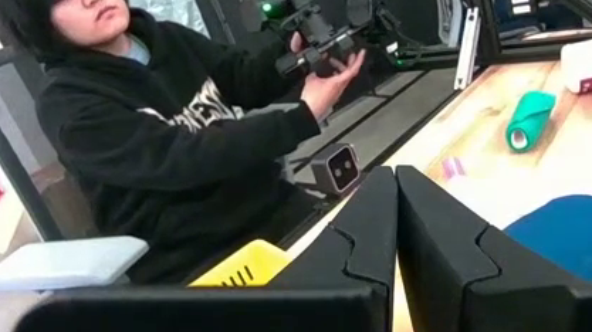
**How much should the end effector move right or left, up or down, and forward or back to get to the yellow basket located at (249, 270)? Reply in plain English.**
Should be 99 mm to the left, 192 mm down and 207 mm forward.

